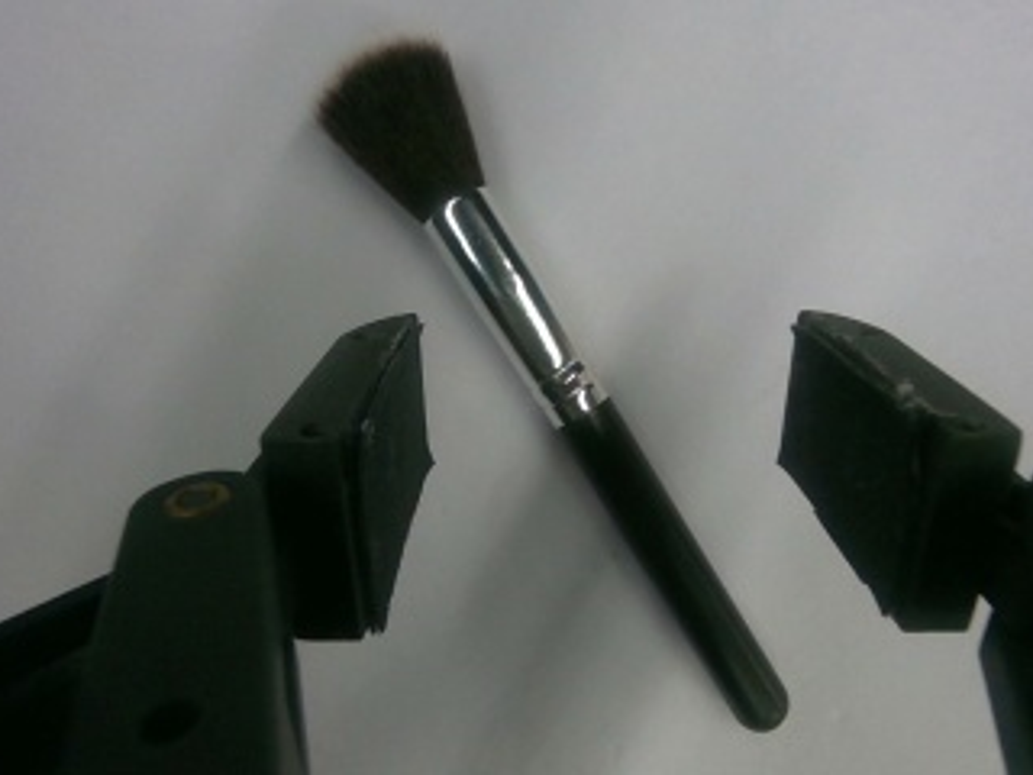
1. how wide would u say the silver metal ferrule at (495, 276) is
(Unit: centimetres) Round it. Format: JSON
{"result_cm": 1}
